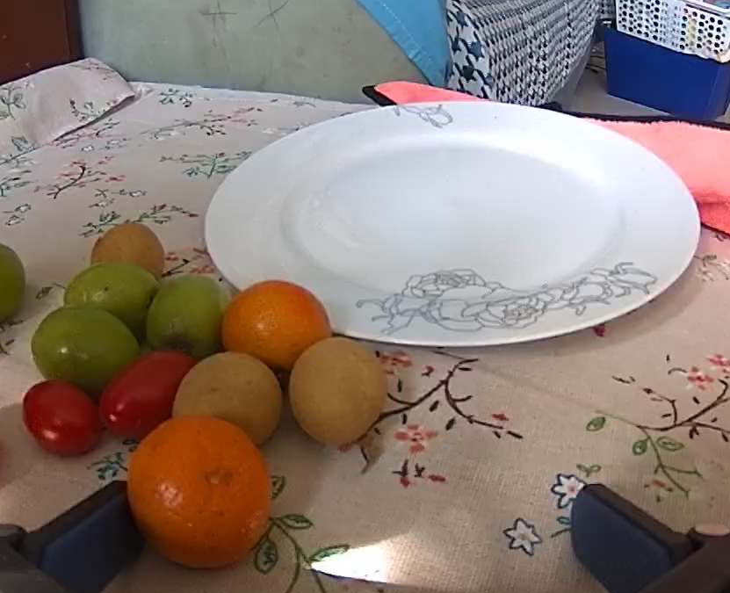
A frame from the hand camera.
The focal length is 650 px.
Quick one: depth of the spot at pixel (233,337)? 18.3 cm.
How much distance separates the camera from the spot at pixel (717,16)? 138.7 cm.
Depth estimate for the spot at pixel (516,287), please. 22.9 cm.
